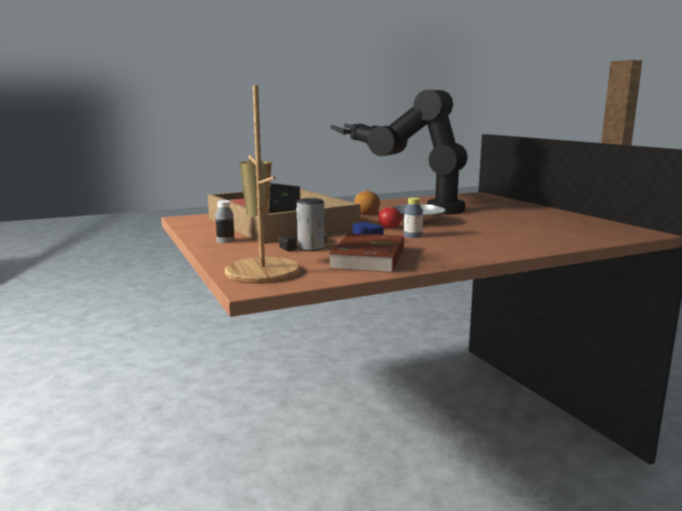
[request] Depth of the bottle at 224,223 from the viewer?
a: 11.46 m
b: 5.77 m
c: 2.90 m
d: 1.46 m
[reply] d
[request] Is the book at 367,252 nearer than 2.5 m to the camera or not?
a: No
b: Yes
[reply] b
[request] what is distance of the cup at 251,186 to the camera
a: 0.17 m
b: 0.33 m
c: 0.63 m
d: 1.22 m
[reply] d
